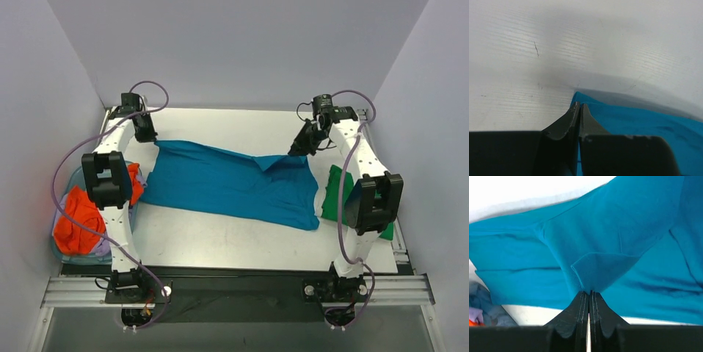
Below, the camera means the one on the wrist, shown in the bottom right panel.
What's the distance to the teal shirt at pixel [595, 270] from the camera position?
approx. 16.0 cm
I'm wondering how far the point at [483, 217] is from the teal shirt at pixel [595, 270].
approx. 35.8 cm
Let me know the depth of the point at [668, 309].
approx. 31.1 cm
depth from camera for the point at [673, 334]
approx. 3.1 cm
